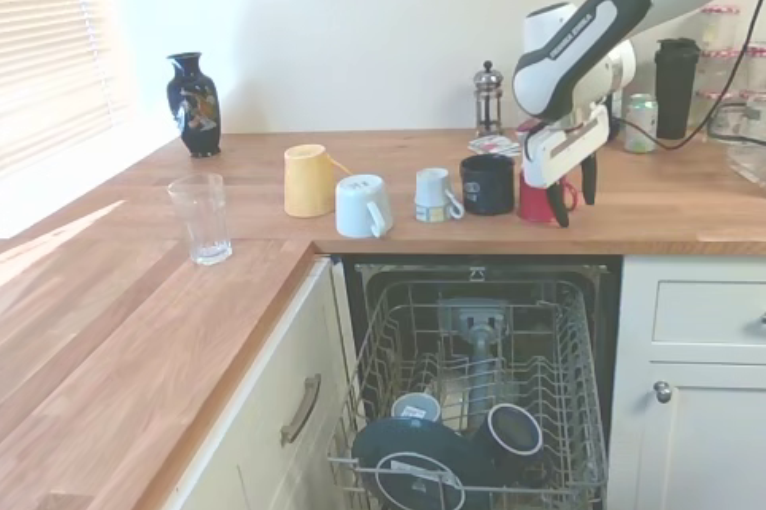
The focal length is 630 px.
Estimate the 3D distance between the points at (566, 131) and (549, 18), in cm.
17.7
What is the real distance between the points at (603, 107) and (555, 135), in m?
0.122
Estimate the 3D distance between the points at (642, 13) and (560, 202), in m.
0.395
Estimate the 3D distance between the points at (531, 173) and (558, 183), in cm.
6.2
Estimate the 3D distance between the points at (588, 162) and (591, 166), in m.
0.010
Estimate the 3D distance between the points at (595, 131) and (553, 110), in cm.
24.2
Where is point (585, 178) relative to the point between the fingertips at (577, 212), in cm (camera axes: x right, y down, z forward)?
1.4, -5.7, 0.2
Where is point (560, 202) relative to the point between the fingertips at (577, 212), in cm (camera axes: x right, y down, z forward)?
-4.2, -1.6, -5.6
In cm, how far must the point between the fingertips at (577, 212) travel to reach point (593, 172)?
7.2
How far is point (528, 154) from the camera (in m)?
0.947
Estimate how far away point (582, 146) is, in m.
1.016
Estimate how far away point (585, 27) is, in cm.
72.8
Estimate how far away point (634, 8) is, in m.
0.674
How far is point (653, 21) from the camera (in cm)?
69.0
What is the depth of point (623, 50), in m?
0.842
